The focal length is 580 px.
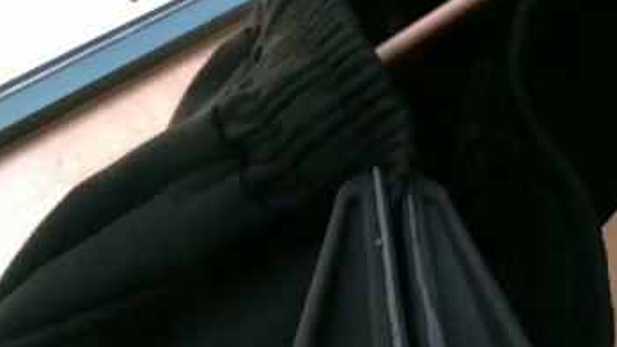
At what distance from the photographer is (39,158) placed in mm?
1232

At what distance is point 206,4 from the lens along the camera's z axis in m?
1.418

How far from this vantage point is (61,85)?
1268mm

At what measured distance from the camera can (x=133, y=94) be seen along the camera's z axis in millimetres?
1325

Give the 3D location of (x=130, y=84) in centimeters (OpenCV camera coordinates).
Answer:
(-39.6, -19.8, 133.7)

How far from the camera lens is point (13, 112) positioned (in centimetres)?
122.5

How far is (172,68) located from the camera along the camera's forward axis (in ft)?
4.488

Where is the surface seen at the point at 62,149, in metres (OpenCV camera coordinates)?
(-0.512, -0.048, 1.248)

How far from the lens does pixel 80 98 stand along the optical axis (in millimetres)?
1286

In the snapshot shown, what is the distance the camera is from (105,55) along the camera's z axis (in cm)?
131.8

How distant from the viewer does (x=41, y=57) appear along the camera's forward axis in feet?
4.298
